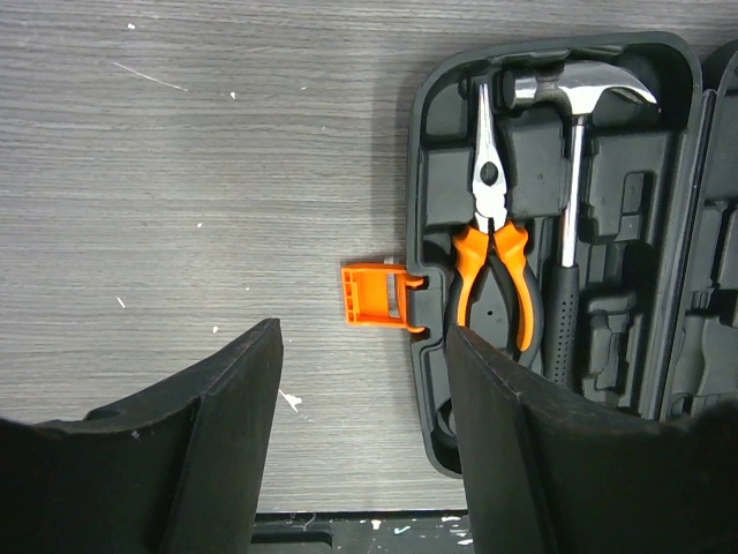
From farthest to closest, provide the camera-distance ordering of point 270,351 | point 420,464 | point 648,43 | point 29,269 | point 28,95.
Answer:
point 420,464
point 29,269
point 28,95
point 648,43
point 270,351

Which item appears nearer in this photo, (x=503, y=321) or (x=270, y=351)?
(x=270, y=351)

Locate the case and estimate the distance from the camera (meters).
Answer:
[438, 139], 0.236 meters

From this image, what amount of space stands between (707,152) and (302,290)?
229 mm

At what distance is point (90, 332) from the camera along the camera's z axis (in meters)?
0.27

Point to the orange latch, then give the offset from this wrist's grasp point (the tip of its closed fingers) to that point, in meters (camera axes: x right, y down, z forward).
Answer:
(378, 297), offset (0.010, -0.007, 0.119)

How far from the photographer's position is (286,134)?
0.791ft

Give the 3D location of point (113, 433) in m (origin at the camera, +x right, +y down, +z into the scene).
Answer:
(-0.029, 0.018, 0.051)

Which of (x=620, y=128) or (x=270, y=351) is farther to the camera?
(x=620, y=128)

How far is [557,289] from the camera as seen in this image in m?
0.26

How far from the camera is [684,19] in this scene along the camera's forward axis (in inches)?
9.21

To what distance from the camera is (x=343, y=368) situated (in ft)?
0.96

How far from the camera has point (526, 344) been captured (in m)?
0.26

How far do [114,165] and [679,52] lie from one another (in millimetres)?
287

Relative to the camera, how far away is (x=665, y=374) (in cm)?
27.8

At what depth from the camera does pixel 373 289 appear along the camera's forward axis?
0.27 meters

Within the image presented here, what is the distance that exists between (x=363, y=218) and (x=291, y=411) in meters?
0.14

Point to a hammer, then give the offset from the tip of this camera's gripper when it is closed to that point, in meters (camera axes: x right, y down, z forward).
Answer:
[573, 173], offset (0.110, -0.072, 0.082)

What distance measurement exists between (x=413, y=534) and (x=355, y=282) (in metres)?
0.22

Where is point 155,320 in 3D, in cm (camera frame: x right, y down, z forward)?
(-12.8, 2.5, 27.2)
